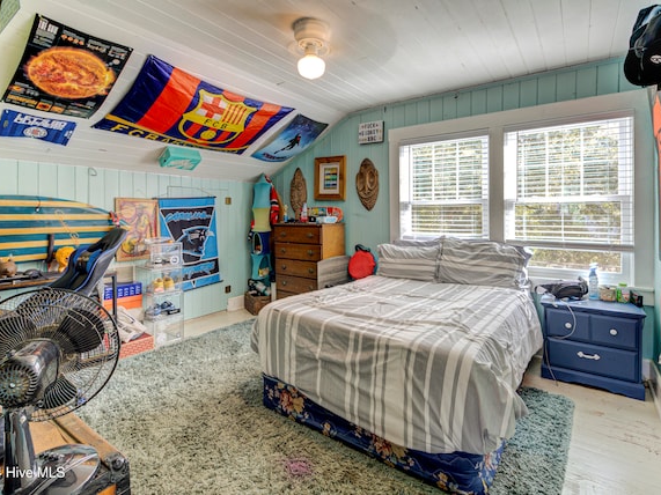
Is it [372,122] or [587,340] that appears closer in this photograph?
[587,340]

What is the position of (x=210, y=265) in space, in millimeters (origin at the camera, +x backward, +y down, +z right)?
(-4400, 213, -1428)

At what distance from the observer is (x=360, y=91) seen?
11.7 ft

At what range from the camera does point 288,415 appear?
2212mm

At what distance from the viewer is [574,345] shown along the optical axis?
2.64 meters

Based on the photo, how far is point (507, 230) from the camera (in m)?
3.33

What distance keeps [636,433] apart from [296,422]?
1903 mm

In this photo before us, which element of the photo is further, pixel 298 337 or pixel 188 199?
pixel 188 199

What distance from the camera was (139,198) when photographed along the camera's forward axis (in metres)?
3.72

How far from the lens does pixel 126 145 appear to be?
127 inches

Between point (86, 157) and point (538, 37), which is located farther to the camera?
point (86, 157)

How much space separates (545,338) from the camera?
276 centimetres

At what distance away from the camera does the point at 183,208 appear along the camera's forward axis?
4.10 m

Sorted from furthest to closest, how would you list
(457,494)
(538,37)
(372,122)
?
1. (372,122)
2. (538,37)
3. (457,494)

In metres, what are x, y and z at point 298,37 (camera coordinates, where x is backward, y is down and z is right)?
(-2.35, -1.33, -0.21)

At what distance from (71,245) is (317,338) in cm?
253

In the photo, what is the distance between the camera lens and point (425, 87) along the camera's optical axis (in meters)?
3.44

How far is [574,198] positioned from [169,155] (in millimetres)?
3544

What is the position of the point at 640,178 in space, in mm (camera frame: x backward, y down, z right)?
(-2719, -503, 2267)

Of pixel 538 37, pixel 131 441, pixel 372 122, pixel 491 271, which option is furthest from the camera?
pixel 372 122

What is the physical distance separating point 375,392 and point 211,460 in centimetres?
90

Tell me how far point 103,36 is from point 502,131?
3.08 meters

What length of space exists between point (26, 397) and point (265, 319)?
1.48 metres
